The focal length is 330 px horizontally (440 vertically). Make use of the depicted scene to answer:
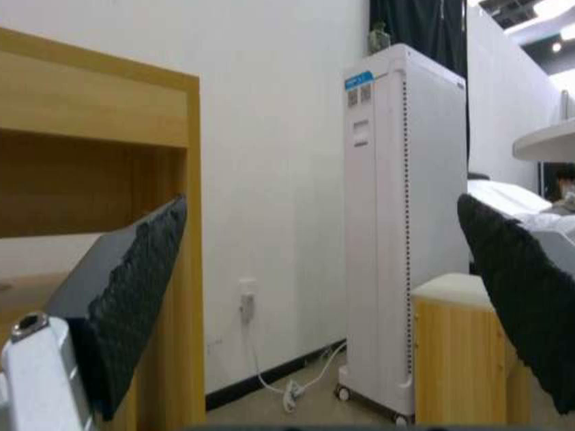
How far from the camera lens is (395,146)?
1.218m

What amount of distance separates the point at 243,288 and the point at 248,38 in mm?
880

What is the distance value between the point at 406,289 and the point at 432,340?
0.261 meters

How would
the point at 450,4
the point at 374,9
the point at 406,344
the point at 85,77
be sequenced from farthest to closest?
the point at 450,4
the point at 374,9
the point at 406,344
the point at 85,77

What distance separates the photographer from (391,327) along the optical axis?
125.3cm

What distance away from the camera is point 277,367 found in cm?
164.0

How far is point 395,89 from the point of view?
1.206 meters

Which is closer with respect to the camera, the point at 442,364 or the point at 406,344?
the point at 442,364

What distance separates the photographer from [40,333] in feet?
0.241

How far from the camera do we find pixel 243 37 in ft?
5.090

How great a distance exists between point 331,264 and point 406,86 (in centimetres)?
94.2

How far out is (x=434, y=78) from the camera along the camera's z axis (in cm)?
129.8

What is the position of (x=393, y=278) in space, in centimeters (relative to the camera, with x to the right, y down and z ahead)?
(40.1, 17.8, 123.9)

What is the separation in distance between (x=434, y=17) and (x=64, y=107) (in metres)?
2.901

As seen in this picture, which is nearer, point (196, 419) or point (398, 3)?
point (196, 419)

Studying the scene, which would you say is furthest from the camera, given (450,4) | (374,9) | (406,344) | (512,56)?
(512,56)

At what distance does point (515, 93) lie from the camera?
3988 millimetres

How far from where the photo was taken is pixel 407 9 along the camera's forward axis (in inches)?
94.77

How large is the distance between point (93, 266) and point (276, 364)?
164.1cm

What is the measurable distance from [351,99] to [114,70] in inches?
39.91

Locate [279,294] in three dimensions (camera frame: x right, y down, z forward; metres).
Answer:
(-0.040, 0.294, 1.653)

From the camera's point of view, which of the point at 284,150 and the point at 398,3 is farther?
the point at 398,3

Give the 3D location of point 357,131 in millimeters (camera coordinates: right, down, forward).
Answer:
(285, -258, 1349)
